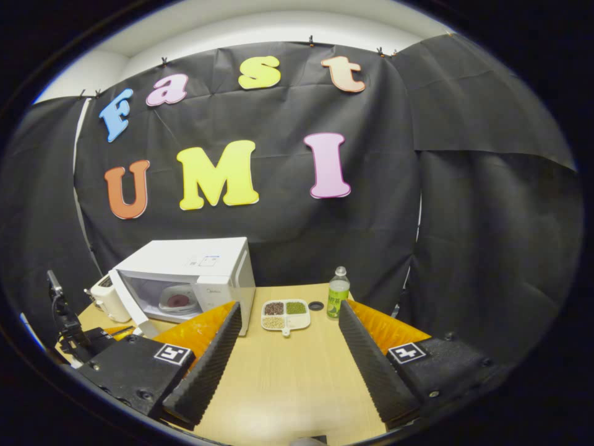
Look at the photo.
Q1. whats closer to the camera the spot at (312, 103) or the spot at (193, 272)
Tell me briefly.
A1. The spot at (193, 272), it seems.

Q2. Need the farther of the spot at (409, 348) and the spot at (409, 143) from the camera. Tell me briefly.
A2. the spot at (409, 143)

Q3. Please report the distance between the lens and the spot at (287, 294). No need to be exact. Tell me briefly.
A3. Looks like 734 mm.

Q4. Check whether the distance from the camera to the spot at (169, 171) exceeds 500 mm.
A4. Yep

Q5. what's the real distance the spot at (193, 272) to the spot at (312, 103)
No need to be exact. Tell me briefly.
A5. It's about 852 mm.

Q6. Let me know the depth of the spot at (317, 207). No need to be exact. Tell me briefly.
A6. Roughly 830 mm.

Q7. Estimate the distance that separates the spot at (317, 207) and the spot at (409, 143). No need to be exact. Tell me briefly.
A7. Straight line: 570 mm.

